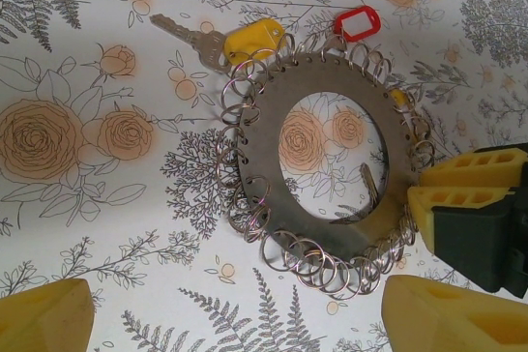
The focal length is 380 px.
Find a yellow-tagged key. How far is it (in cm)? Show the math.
Pixel: (252, 39)
Opposite edges: (247, 25), (261, 59)
Apparent span = sqrt((261 - 247)^2 + (59 - 25)^2) = 37 px
True span: about 2.3 cm
Distance from the camera = focal length * true span / apparent span = 380 * 2.3 / 37 = 23.6 cm
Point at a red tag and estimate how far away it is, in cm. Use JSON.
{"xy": [356, 23], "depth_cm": 27.6}
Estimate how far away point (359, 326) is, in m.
0.23
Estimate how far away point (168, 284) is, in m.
0.19
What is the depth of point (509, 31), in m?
0.36
